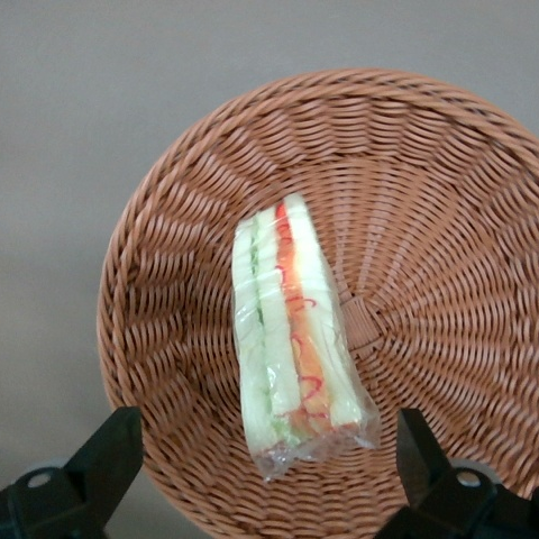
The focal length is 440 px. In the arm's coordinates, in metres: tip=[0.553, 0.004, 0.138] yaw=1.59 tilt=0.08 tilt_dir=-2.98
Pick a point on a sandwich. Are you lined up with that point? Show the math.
Sandwich: pixel (293, 337)
Going straight down, the gripper lands at: (276, 396)
Offset right in the image ~ 0.006 m
Offset up in the image ~ 0.021 m
Image right, in the arm's axes = (cos(yaw), sin(yaw)) = (cos(1.59), sin(1.59)) = (-0.019, 1.000)
Image up, in the arm's axes = (-sin(yaw), cos(yaw)) = (-1.000, -0.019)
Move = offset right * image right + offset up * image up = 0.006 * (-0.019, 1.000) + 0.021 * (-1.000, -0.019) = (-0.021, 0.006) m
Target = tip + move = (0.553, 0.004) + (-0.021, 0.006) = (0.532, 0.010) m
Distance to move = sqrt((-0.021)**2 + 0.006**2) = 0.022 m
Lined up (within 0.02 m)? 0.022 >= 0.02, so no
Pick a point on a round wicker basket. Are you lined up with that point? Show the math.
Round wicker basket: pixel (482, 225)
Going straight down, the gripper lands at: (276, 396)
Offset right in the image ~ 0.126 m
Offset up in the image ~ 0.073 m
Image right, in the arm's axes = (cos(yaw), sin(yaw)) = (cos(1.59), sin(1.59)) = (-0.019, 1.000)
Image up, in the arm's axes = (-sin(yaw), cos(yaw)) = (-1.000, -0.019)
Move = offset right * image right + offset up * image up = 0.126 * (-0.019, 1.000) + 0.073 * (-1.000, -0.019) = (-0.075, 0.125) m
Target = tip + move = (0.553, 0.004) + (-0.075, 0.125) = (0.478, 0.129) m
Distance to move = sqrt((-0.075)**2 + 0.125**2) = 0.146 m
Lined up (within 0.02 m)? 0.146 >= 0.02, so no
